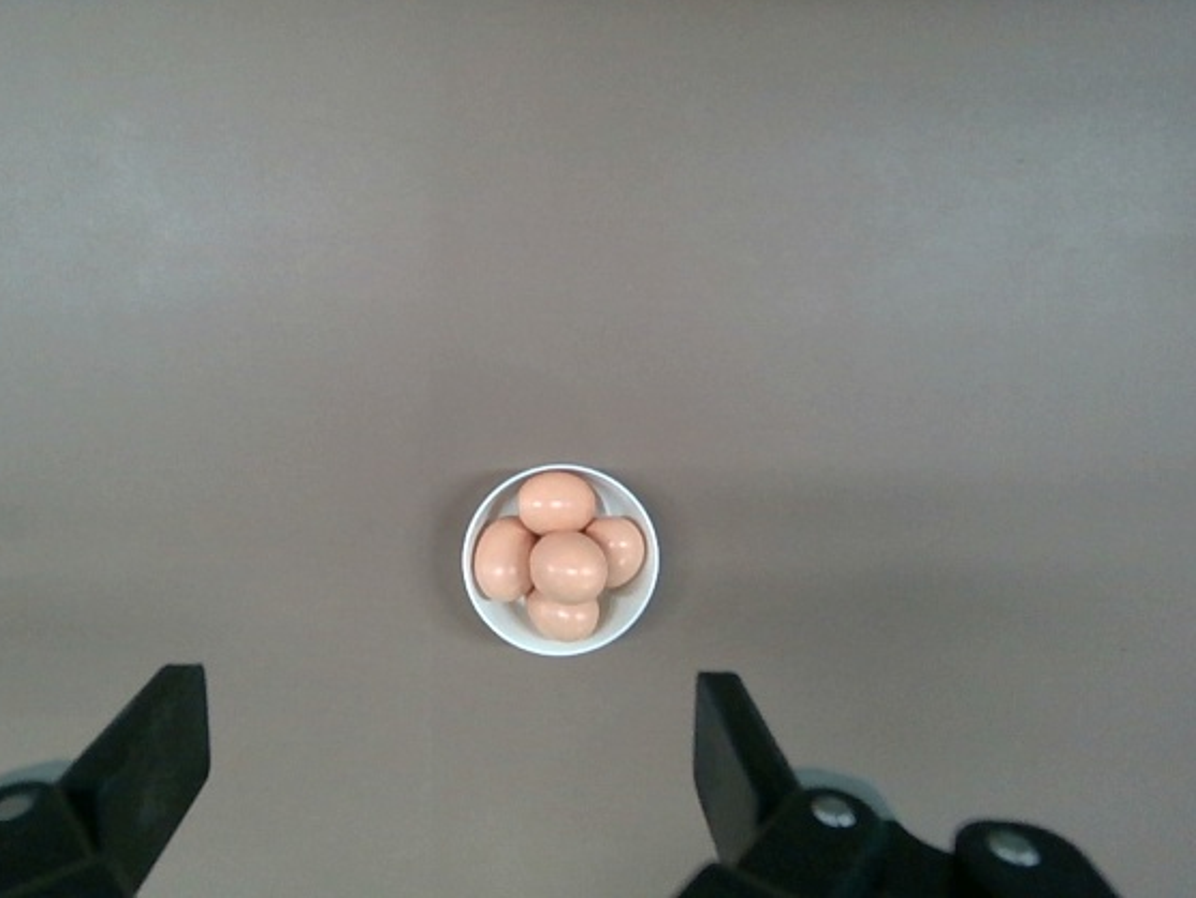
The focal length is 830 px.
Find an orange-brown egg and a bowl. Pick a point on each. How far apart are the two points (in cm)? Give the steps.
Orange-brown egg: pixel (617, 533), depth ≈ 50.8 cm
Bowl: pixel (621, 606), depth ≈ 52.1 cm
Gap in the image plane ≈ 4.8 cm
Depth gap = 52.1 - 50.8 = 1.3 cm
Total distance = sqrt(gap in the image plane^2 + depth gap^2) = sqrt(4.8^2 + 1.3^2) = 5.0 cm
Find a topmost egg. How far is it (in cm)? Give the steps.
Position in the image: (555, 501)
Opposite edges: (518, 502), (595, 502)
Size in the image = 595 - 518 = 77 px
True size ≈ 4.8 cm
Distance from the camera = focal length * true size / size in the image = 830 * 4.8 / 77 = 51.7 cm
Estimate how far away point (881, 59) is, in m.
0.539
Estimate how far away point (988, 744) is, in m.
0.573
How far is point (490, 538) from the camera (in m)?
0.508
